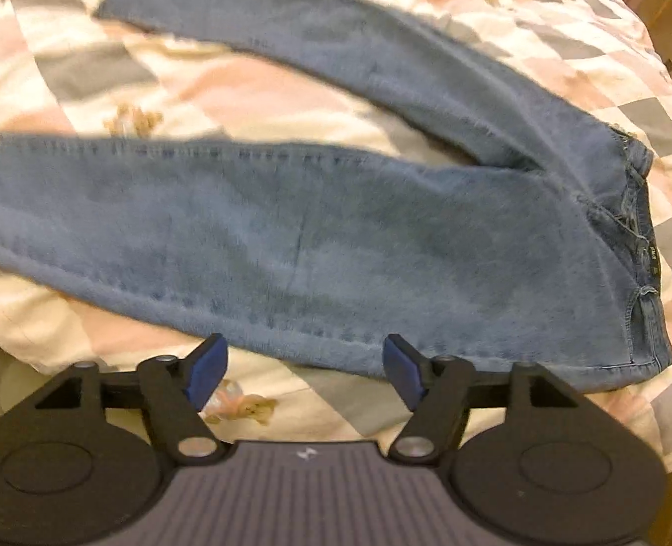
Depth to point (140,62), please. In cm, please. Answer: about 36.9 cm
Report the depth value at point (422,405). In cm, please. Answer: about 7.9 cm
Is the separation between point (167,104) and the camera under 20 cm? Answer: no
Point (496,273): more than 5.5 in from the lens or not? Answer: yes
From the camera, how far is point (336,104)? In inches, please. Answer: about 14.9 in
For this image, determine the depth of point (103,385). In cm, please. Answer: about 8.0 cm
